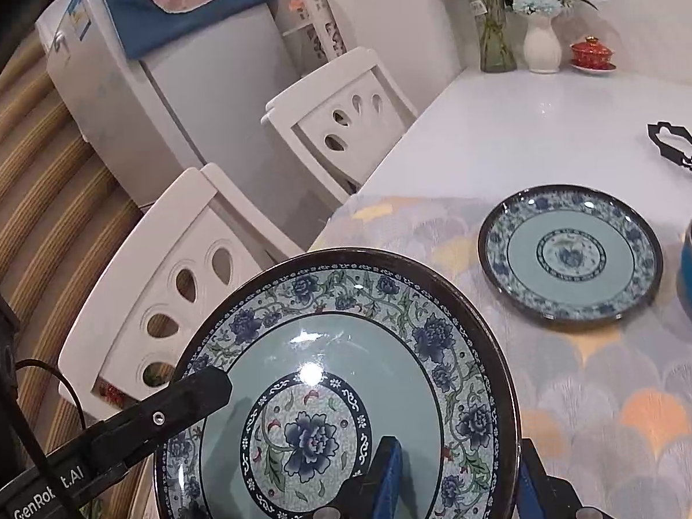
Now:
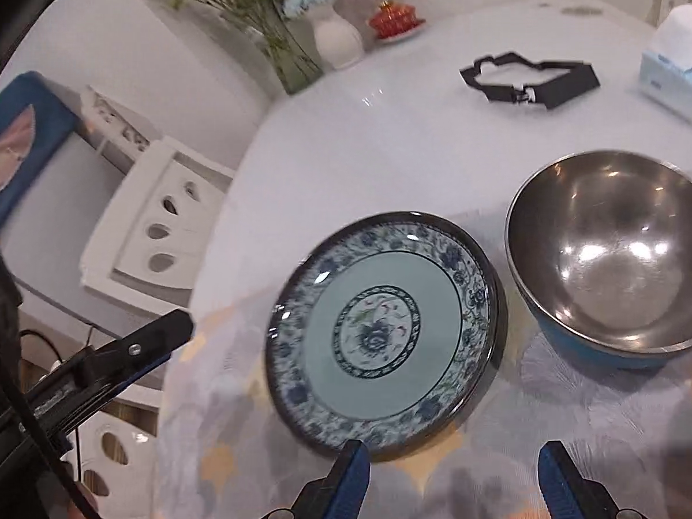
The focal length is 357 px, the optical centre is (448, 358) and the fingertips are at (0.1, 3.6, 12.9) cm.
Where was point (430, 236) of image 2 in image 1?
[621, 217]
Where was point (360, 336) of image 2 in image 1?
[560, 253]
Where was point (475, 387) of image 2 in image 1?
[634, 311]
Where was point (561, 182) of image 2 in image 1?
out of view
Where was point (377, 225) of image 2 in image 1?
[586, 194]
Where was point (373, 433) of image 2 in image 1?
[561, 311]
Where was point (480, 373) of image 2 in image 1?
[639, 304]
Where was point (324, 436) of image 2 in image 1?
[521, 299]
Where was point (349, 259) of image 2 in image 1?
[559, 205]
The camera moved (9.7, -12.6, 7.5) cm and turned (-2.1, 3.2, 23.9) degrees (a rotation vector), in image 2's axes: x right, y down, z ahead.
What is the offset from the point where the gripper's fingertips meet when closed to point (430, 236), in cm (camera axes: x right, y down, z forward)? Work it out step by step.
In image 1: (621, 217)
Lens distortion: too large to triangulate
Depth: about 24.2 cm
Right of the camera: about -1.3 cm
Down from the camera: about -8.6 cm
Offset = (right, down, depth) - fingertips = (-1.3, -8.6, 24.2) - (0.1, 3.6, 12.9) = (-1.4, -12.2, 11.3) cm
Between the fingers? no
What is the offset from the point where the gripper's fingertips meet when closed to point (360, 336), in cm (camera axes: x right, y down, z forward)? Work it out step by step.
In image 1: (560, 253)
Lens distortion: too large to triangulate
Depth: about 24.0 cm
Right of the camera = (x - centre x) * depth / focal length = (360 - 448) * 24.0 / 357 = -5.9 cm
Down from the camera = (y - centre y) * depth / focal length = (336 - 358) * 24.0 / 357 = -1.5 cm
Offset = (right, down, depth) - fingertips = (-5.9, -1.5, 24.0) - (0.1, 3.6, 12.9) = (-6.0, -5.1, 11.1) cm
Between the fingers? no
